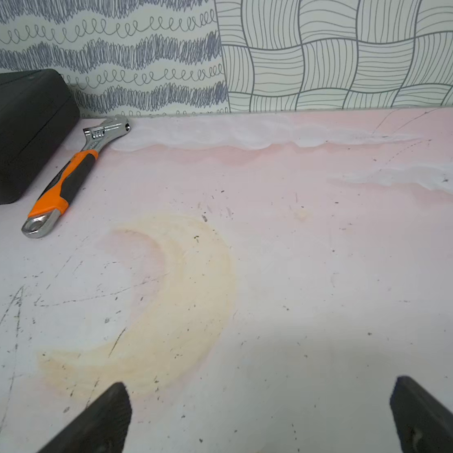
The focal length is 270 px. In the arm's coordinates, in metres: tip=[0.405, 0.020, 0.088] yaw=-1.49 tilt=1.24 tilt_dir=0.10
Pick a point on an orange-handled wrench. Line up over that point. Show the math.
Orange-handled wrench: at (58, 194)
Spot straight below the gripper: (266, 440)
Offset right in the image: about -0.201 m
Offset up in the image: about 0.185 m
Image right, in the arm's axes = (cos(yaw), sin(yaw)) = (cos(-1.49), sin(-1.49)) = (0.081, -0.997)
Image up, in the arm's axes = (-sin(yaw), cos(yaw)) = (0.997, 0.081)
Move = offset right * image right + offset up * image up = -0.201 * (0.081, -0.997) + 0.185 * (0.997, 0.081) = (0.168, 0.215) m
Target = tip + move = (0.405, 0.020) + (0.168, 0.215) = (0.573, 0.235) m
Length of the move = sqrt(0.168^2 + 0.215^2) = 0.273 m
Lined up already (within 0.02 m)? 0.273 >= 0.02, so no
